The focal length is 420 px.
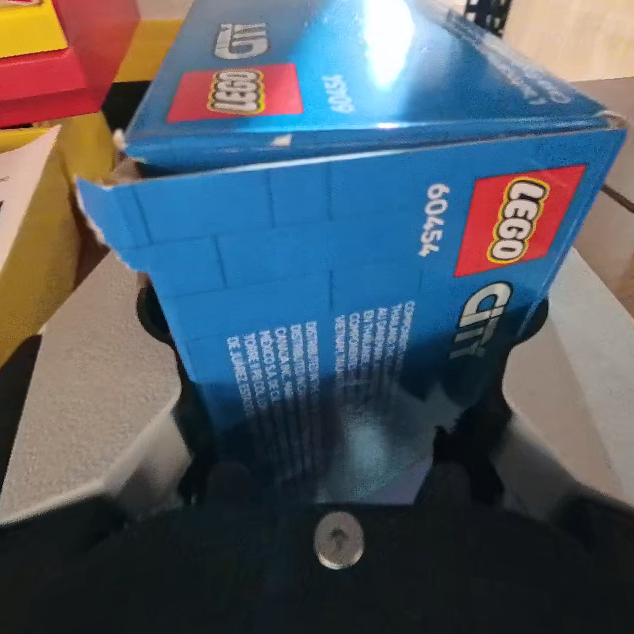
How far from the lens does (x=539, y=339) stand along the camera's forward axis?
8.0cm

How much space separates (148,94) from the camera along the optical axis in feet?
0.193

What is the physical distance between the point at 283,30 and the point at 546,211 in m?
0.064

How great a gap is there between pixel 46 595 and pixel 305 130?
0.060 metres

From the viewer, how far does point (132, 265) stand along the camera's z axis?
0.189ft

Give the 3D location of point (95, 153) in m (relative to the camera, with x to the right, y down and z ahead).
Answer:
(-0.209, -0.159, 0.388)

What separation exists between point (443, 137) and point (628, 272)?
0.394 m

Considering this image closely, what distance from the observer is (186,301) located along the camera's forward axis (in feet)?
0.210

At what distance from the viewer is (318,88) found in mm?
59

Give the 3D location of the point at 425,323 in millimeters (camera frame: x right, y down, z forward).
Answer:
(22, 0, 82)

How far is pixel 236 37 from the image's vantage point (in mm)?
77

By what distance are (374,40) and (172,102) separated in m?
0.045

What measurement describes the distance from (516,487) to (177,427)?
0.056m

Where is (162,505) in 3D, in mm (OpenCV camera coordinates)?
(-25, 30, 77)

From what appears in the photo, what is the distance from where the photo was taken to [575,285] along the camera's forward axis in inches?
3.61

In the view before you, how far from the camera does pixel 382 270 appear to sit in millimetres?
68

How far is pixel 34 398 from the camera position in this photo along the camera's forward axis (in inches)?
3.01

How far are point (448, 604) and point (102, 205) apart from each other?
0.060m
